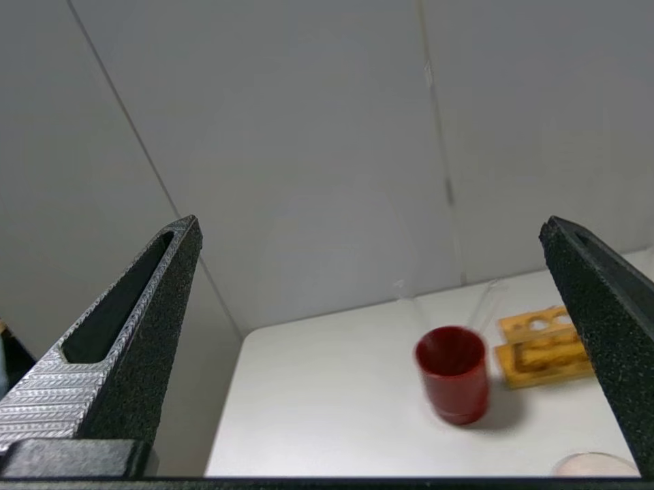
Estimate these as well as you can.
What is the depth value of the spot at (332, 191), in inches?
Somewhere near 25.1 in.
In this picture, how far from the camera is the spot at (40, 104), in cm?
Roughly 58.2 cm.
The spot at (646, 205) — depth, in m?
Approximately 0.620 m.
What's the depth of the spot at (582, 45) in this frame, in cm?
It's 51.2 cm away.
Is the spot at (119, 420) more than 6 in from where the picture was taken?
no
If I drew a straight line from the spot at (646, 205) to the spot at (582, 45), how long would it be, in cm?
Around 26.4 cm.
